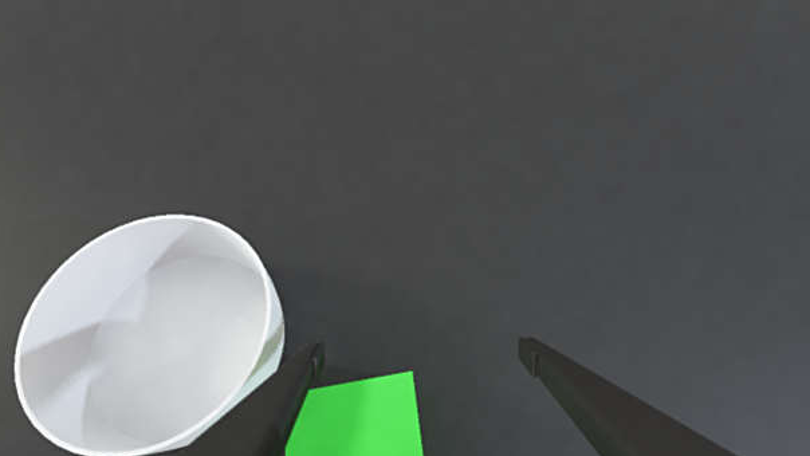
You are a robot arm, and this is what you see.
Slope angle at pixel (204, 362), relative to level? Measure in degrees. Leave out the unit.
0
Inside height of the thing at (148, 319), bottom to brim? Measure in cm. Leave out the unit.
4
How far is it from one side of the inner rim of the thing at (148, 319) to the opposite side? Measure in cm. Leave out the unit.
11
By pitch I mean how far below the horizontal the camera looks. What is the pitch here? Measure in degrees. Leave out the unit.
60
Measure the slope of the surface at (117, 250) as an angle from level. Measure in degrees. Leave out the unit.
88
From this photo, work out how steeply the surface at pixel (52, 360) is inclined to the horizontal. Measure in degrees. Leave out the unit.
87
